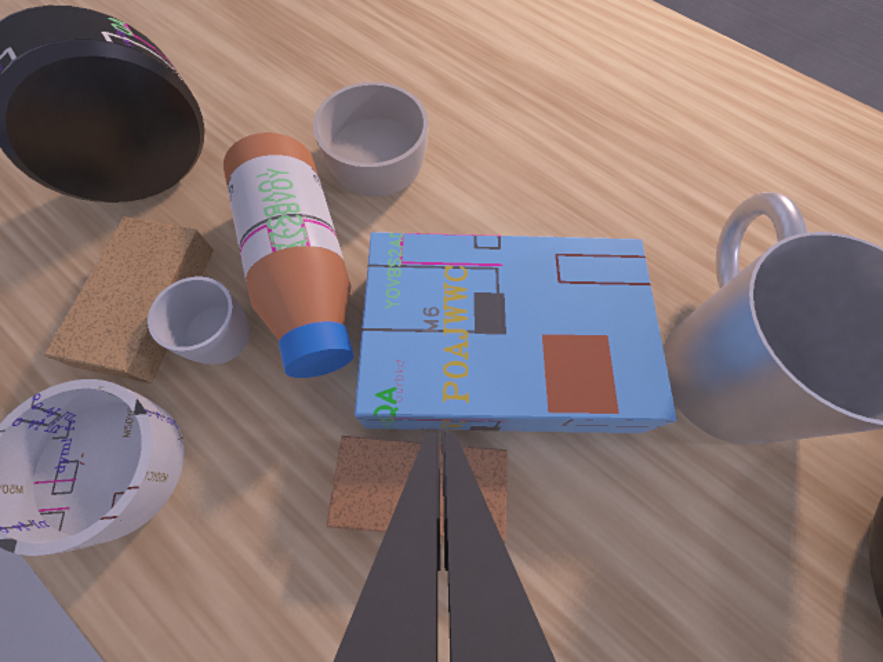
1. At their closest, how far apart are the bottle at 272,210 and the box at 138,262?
0.020 metres
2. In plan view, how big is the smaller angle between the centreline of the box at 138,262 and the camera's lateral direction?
79°
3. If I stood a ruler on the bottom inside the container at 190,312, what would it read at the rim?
0.025 metres
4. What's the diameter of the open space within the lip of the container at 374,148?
0.058 metres
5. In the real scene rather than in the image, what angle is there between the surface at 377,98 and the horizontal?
86°
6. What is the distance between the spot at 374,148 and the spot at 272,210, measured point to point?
0.093 metres
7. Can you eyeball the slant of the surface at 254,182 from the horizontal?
14°
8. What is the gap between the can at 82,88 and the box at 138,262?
0.021 metres
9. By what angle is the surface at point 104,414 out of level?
0°
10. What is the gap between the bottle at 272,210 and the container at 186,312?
0.007 metres
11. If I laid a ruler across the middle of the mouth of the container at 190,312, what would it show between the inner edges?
0.033 metres
